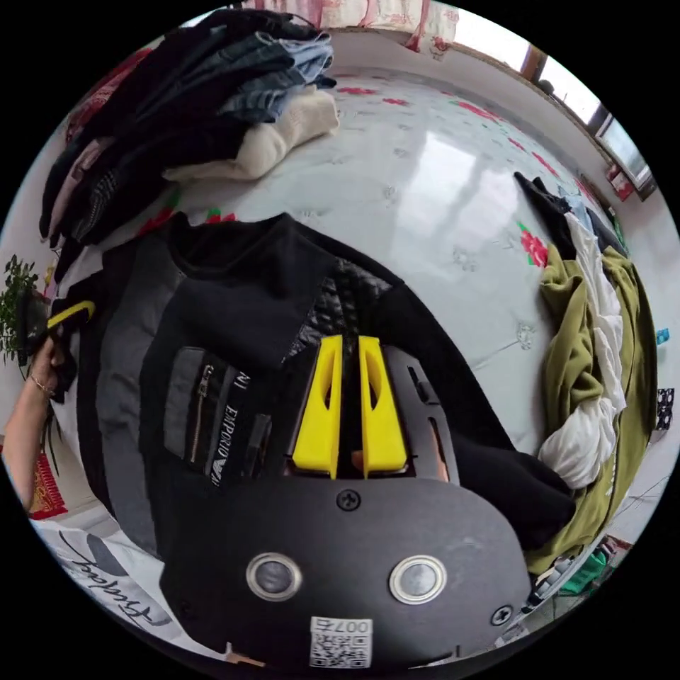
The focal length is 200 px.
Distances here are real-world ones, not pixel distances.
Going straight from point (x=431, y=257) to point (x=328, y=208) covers 16.4 centimeters.
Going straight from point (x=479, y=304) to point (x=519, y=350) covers 9.3 centimeters.
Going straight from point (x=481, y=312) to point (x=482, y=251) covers 10.7 centimeters.
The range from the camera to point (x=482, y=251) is 23.9 centimeters.
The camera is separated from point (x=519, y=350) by 21.5 centimeters.
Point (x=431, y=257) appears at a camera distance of 23.6 centimeters.
